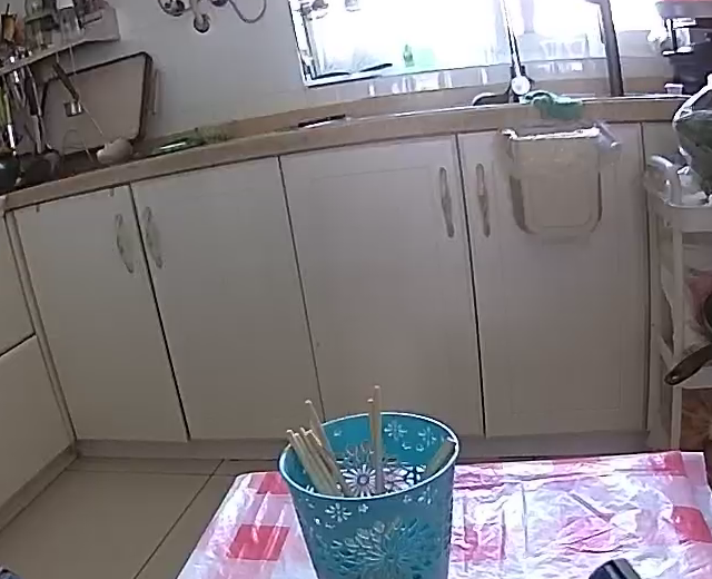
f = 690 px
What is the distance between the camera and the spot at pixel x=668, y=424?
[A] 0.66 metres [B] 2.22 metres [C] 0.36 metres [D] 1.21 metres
[D]
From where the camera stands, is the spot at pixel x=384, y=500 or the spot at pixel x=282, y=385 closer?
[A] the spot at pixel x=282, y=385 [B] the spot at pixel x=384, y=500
[B]
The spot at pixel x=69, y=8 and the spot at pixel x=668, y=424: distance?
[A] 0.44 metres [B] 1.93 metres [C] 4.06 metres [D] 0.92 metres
[B]
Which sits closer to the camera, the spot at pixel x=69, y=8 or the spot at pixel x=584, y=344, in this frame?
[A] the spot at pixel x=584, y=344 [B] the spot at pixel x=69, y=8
[A]
